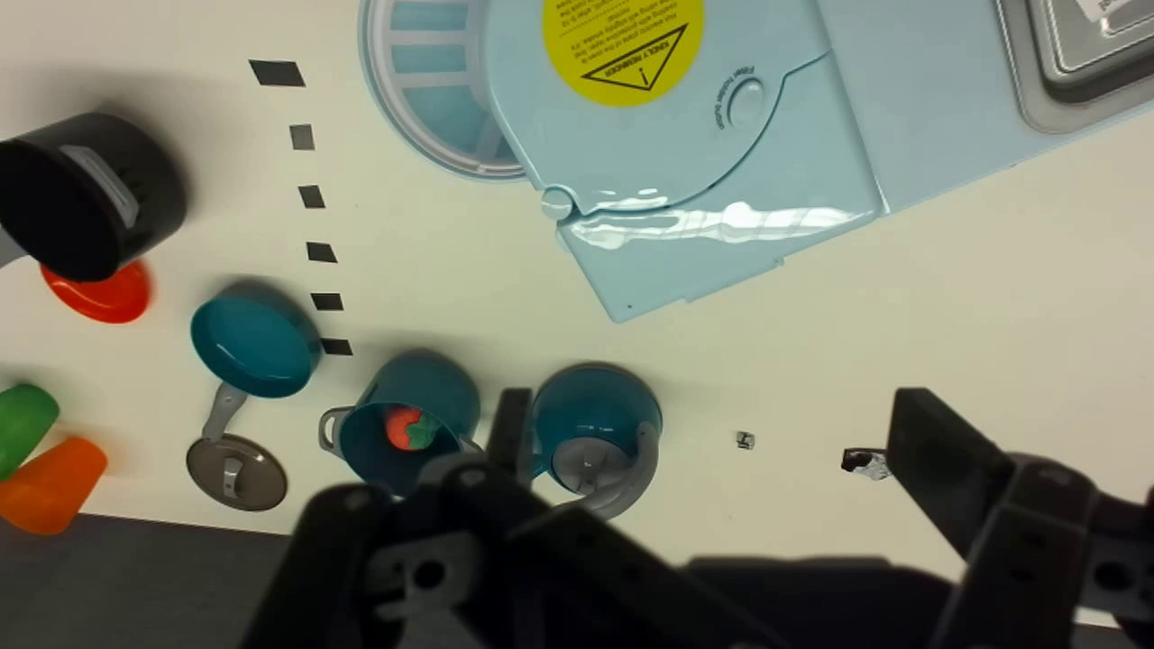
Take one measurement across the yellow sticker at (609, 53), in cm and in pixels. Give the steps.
True span ≈ 6.3 cm
Opposite edges: (547, 53), (697, 53)
Span in pixels = 697 - 547 = 150 px
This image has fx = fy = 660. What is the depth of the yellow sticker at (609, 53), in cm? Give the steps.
Depth = focal length * true span / span in pixels = 660 * 6.3 / 150 = 27.7 cm
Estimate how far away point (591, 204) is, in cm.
31.3
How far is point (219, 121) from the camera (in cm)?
52.2
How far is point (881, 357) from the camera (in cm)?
57.4
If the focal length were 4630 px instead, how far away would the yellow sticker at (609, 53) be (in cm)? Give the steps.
Depth = focal length * true span / span in pixels = 4630 * 6.3 / 150 = 194.5 cm
